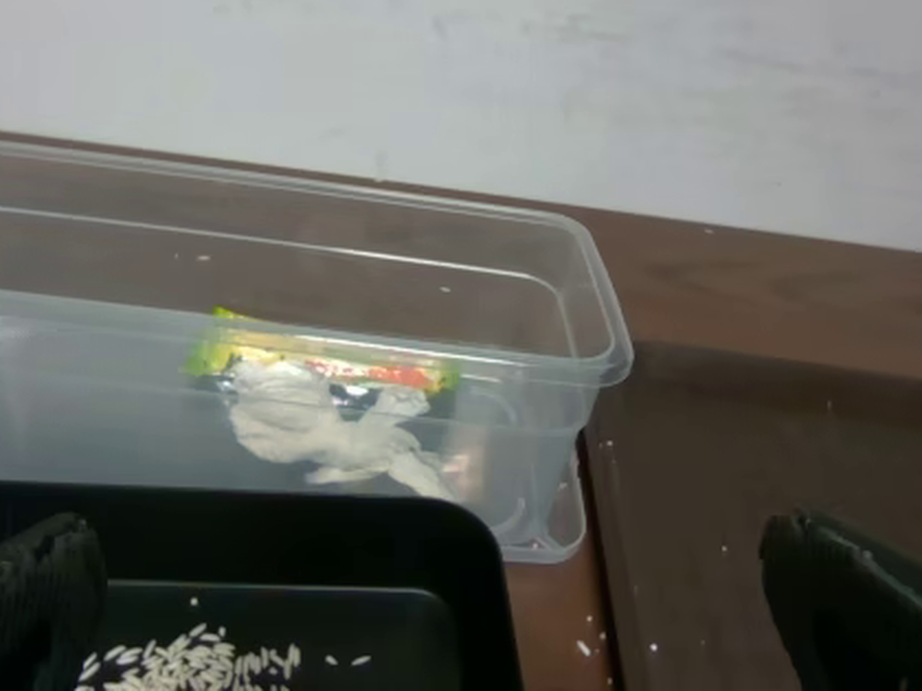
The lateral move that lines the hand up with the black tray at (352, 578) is 1.1 in left.
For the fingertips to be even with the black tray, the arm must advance 4.9 in.
